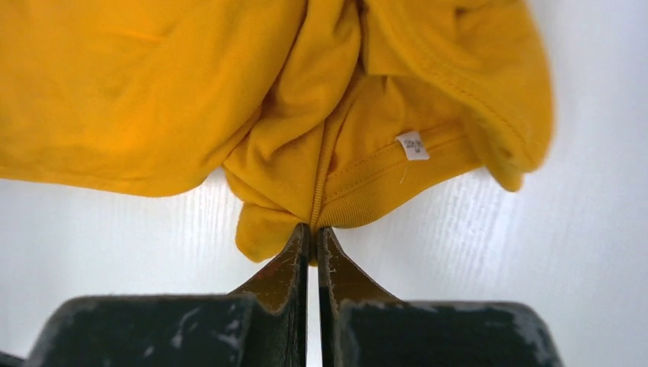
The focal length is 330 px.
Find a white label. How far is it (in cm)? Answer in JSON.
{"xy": [410, 141], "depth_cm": 16.6}
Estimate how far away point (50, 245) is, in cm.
24.1
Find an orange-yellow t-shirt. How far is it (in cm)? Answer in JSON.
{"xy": [160, 89], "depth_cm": 18.5}
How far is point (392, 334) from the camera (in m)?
0.032
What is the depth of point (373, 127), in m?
0.170
